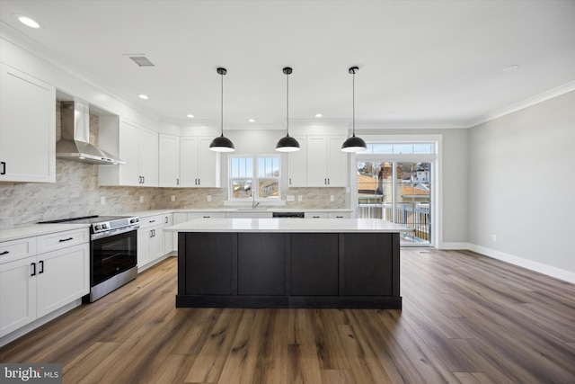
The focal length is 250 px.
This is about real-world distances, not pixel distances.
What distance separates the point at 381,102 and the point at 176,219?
422cm

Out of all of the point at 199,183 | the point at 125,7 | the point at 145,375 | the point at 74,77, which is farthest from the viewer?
the point at 199,183

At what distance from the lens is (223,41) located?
7.98 ft

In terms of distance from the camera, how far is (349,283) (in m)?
2.68

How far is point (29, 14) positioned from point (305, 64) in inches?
98.6

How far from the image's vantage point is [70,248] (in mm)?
2547

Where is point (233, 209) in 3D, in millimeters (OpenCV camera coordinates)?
(-1131, 355, 5113)

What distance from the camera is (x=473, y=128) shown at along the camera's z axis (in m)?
5.11

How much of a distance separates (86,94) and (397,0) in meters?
3.66

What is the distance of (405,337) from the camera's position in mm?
2123

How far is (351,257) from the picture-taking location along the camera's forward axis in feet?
8.78

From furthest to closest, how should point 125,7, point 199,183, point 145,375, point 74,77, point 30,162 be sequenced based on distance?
point 199,183
point 74,77
point 30,162
point 125,7
point 145,375

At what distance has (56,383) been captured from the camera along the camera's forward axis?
1.65m

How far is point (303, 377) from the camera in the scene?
1663mm

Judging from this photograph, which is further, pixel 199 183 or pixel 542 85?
pixel 199 183

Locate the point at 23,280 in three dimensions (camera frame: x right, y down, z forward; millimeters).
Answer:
(-2246, 750, 2094)

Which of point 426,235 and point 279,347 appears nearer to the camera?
point 279,347

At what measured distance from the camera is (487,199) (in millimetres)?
4734

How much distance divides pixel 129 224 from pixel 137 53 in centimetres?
216

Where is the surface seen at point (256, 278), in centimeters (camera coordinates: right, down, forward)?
(-34, 94, 269)

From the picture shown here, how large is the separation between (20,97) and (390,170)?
574cm

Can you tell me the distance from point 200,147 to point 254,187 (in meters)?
1.39

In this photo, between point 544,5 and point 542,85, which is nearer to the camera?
point 544,5
